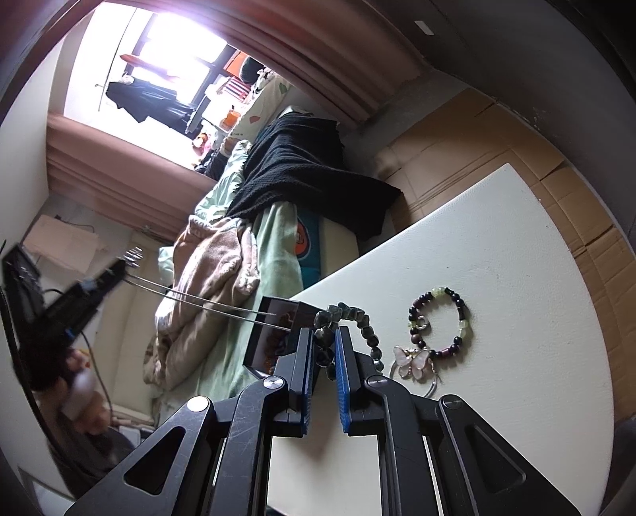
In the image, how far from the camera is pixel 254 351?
13.74 inches

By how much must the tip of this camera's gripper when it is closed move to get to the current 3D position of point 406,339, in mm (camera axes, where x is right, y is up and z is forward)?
(81, -28, 93)

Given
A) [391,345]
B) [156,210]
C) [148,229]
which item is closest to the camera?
[391,345]

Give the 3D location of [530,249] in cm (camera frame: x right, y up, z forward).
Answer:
(17.3, 2.0, 14.8)

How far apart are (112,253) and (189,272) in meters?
2.070

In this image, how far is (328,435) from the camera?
24.4 cm

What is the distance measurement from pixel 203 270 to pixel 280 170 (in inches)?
15.32

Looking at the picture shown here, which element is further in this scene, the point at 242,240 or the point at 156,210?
the point at 156,210

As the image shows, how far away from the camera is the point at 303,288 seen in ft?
1.953

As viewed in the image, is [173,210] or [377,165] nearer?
[377,165]

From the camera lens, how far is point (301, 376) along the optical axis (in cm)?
8.3

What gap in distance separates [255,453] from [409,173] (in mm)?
1065

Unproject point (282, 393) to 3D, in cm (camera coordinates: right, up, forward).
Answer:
(-1.3, -3.9, 7.2)

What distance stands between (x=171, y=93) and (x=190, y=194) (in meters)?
1.098

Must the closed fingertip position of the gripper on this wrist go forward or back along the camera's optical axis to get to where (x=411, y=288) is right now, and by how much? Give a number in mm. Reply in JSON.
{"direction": "forward", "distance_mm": 112}

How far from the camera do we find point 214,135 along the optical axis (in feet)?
6.103

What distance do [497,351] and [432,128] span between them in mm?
1095

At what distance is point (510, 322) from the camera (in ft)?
0.486

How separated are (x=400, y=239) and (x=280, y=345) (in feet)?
0.737

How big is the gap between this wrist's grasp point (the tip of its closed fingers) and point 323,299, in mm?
218

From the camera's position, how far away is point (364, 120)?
1.320 meters

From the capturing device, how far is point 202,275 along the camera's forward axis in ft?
1.999

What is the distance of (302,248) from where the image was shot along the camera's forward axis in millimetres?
665

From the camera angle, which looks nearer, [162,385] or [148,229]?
[162,385]

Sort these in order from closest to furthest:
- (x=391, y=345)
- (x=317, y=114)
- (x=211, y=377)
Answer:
(x=391, y=345) → (x=211, y=377) → (x=317, y=114)

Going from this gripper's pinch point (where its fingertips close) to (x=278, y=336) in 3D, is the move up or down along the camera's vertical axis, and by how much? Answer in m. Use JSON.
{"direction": "down", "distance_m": 0.059}

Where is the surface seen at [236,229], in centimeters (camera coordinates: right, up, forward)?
(-24.4, 12.5, 66.5)
